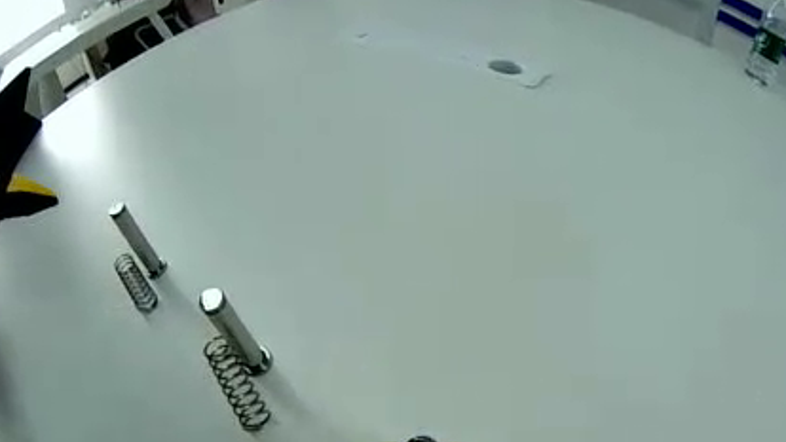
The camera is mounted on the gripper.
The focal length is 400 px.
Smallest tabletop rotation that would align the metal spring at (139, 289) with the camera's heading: 46 deg
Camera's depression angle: 44 deg
